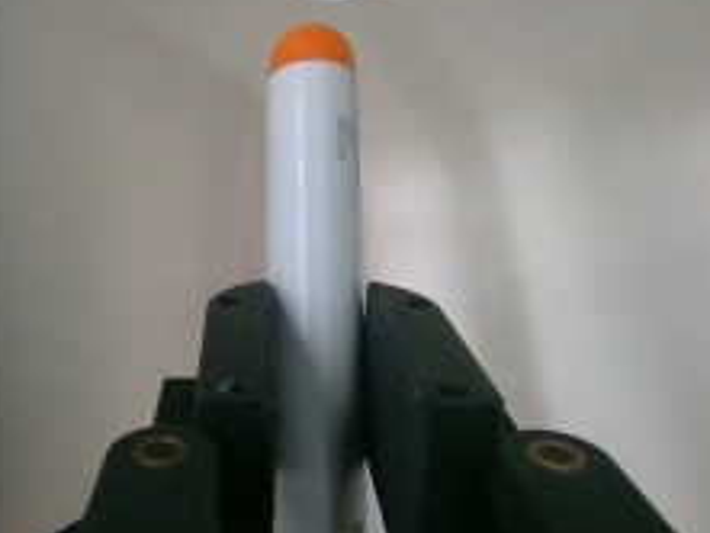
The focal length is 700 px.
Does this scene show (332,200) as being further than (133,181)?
No

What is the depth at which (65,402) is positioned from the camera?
98mm

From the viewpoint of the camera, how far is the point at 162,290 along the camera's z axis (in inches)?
5.53

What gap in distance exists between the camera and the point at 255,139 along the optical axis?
190 millimetres

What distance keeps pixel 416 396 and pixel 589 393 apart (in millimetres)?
138

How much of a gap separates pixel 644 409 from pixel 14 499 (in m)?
0.167

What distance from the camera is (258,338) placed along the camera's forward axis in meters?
0.087

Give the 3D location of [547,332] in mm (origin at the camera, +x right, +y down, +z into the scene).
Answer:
(54, 19, 208)

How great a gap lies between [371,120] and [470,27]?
4.1cm

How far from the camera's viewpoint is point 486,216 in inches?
8.74

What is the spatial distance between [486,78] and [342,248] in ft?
0.381

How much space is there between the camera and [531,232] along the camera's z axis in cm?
21.9

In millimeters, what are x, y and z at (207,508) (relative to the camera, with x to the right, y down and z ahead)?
(-13, 22, 61)

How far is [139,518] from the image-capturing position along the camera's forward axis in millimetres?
58

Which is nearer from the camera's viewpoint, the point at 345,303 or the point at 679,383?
the point at 345,303

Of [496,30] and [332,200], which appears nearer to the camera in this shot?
[332,200]

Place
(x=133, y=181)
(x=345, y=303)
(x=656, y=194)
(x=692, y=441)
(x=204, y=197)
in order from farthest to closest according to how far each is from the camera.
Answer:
(x=656, y=194) → (x=692, y=441) → (x=204, y=197) → (x=133, y=181) → (x=345, y=303)

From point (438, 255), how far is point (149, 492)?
0.549 ft

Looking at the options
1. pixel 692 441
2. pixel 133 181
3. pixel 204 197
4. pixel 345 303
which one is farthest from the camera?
pixel 692 441

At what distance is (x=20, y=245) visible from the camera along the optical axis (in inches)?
3.84

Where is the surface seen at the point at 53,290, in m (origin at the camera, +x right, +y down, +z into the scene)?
(-0.047, 0.004, 0.103)

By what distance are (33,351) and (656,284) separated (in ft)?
0.566

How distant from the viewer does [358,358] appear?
0.329ft
